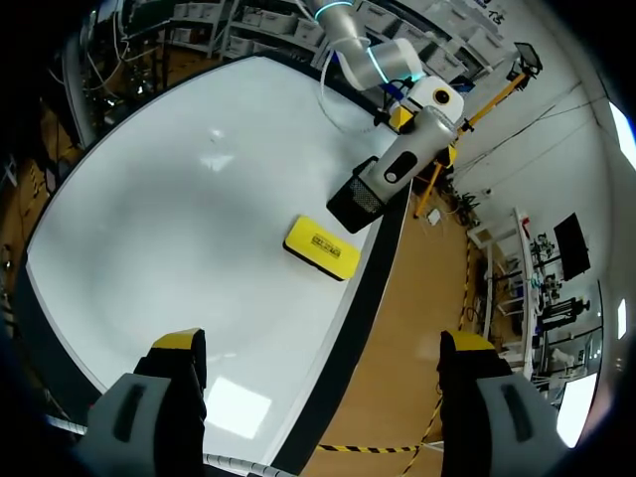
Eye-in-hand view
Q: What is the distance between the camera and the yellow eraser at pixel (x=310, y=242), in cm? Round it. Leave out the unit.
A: 29
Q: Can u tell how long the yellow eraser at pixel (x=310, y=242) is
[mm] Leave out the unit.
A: 108
